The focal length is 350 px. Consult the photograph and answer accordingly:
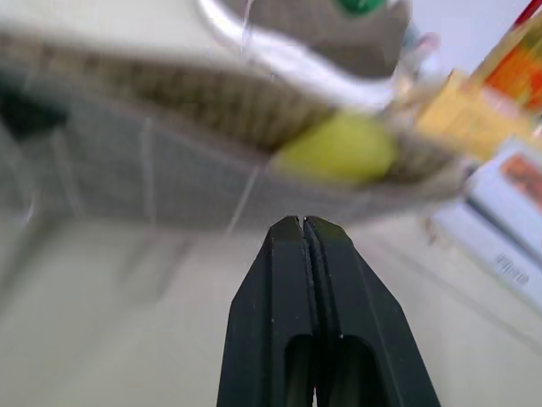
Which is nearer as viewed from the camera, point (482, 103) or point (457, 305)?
point (457, 305)

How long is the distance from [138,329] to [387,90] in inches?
12.43

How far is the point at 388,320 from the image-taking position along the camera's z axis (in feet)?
0.203

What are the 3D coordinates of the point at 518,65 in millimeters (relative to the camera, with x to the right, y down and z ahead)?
(287, -160, 405)

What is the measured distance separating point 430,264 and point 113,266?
239 millimetres

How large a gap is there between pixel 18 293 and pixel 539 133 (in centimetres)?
48.1

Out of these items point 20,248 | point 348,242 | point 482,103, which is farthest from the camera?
point 482,103

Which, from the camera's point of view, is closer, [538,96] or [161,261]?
[161,261]

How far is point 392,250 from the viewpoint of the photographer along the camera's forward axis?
0.284 meters

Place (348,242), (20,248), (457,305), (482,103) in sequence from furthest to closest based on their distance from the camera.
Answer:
(482,103)
(457,305)
(20,248)
(348,242)

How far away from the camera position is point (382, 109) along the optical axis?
1.232 feet

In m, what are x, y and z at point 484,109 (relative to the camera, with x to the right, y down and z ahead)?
(0.226, -0.099, 0.371)

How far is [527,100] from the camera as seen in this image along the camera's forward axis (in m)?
0.416

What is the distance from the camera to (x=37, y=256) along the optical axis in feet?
0.606

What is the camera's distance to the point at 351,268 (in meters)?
0.068

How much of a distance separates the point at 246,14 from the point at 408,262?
0.294 meters

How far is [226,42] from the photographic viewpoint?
0.390 meters

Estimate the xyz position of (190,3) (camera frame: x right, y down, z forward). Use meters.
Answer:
(-0.098, -0.246, 0.425)

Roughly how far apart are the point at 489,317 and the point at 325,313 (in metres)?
0.278

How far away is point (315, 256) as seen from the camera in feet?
0.240

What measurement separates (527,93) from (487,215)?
8.17 inches

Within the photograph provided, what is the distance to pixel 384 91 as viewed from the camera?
0.356m

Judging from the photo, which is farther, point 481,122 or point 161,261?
point 481,122
